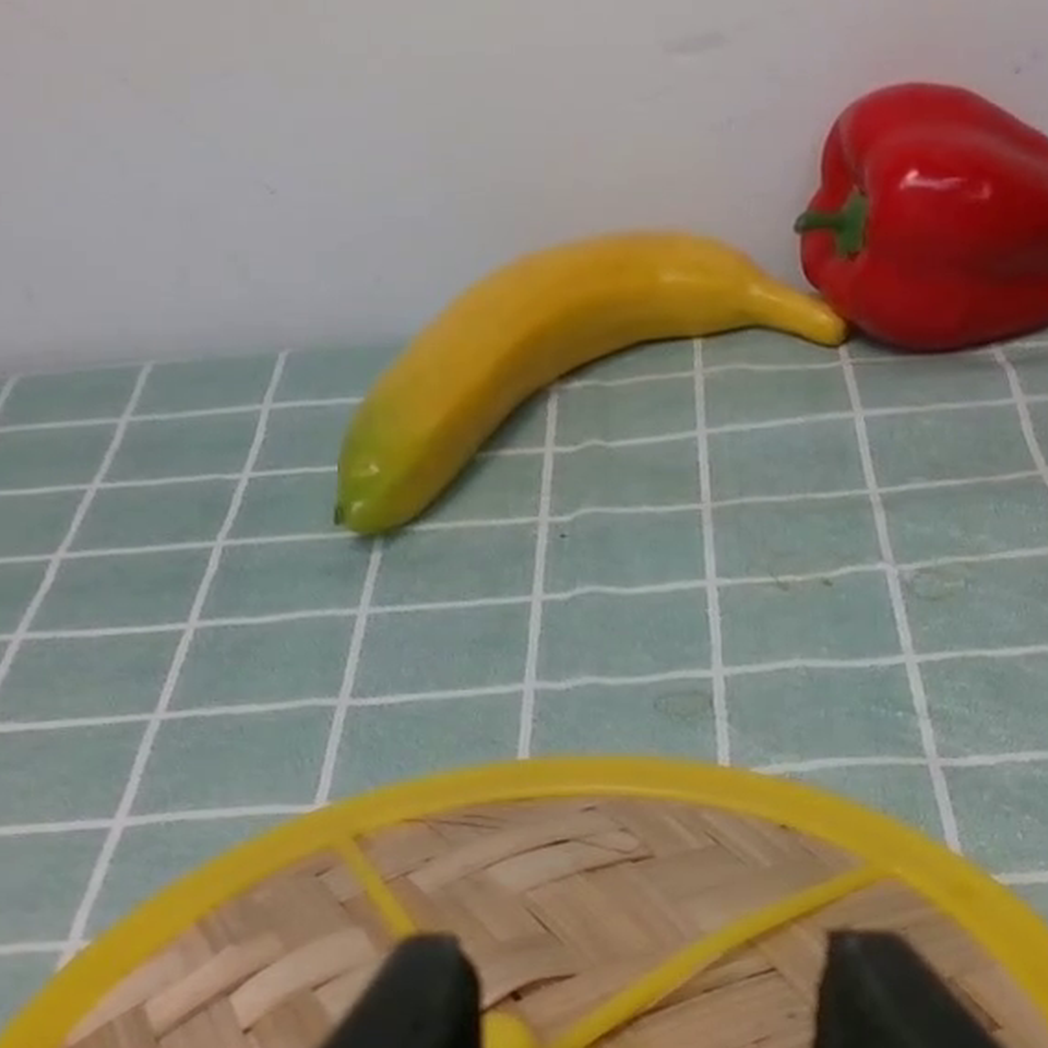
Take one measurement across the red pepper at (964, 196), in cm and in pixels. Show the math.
Actual size ~ 7.7 cm
Edge pixels: (890, 346), (1006, 114)
Size in the image = sqrt((1006 - 890)**2 + (346 - 114)**2) = 259 px
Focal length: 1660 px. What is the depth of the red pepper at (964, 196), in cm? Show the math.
Distance from the camera = focal length * actual size / size in the image = 1660 * 7.7 / 259 = 49.4 cm
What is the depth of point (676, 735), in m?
0.39
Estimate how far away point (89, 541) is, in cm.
49.2
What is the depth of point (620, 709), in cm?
40.2
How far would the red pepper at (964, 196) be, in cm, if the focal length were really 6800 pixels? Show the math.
Distance from the camera = focal length * actual size / size in the image = 6800 * 7.7 / 259 = 202.2 cm
